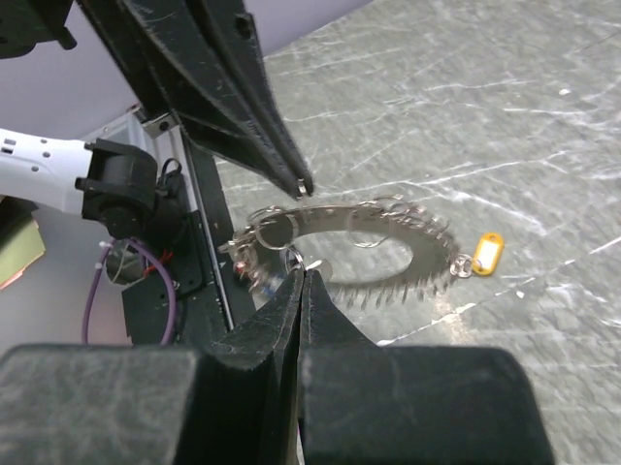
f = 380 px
Input: Now determine: the surface at (583, 328) or the surface at (161, 170), which is farther from the camera?
a. the surface at (161, 170) b. the surface at (583, 328)
Output: a.
Input: Now determine: the surface at (310, 277) or the surface at (550, 339), which is farther from the camera?
a. the surface at (310, 277) b. the surface at (550, 339)
Output: b.
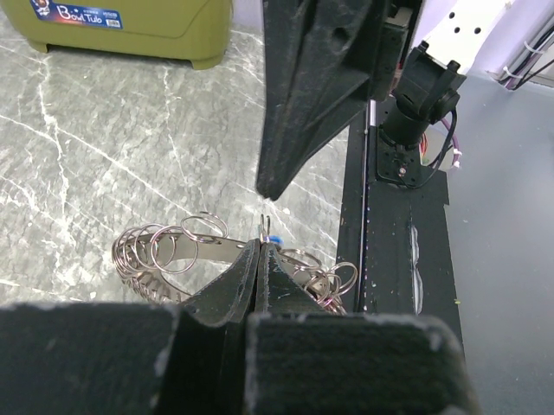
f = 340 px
Input: Now determine: the surface at (396, 125) or the surface at (235, 246), which is farther from the camera?
a. the surface at (235, 246) b. the surface at (396, 125)
Output: b.
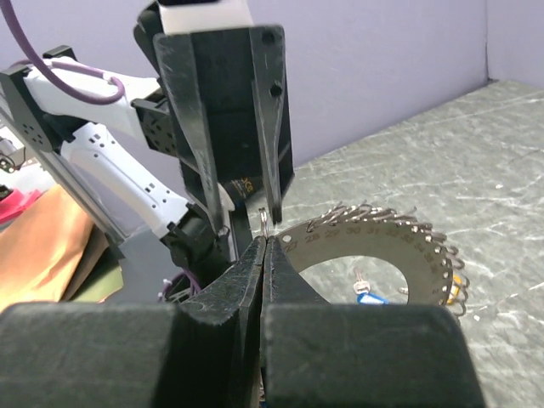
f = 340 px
Input: Now determine: the surface at (405, 94) or the surface at (166, 128), which is farther from the camera?
a. the surface at (405, 94) b. the surface at (166, 128)
Output: a.
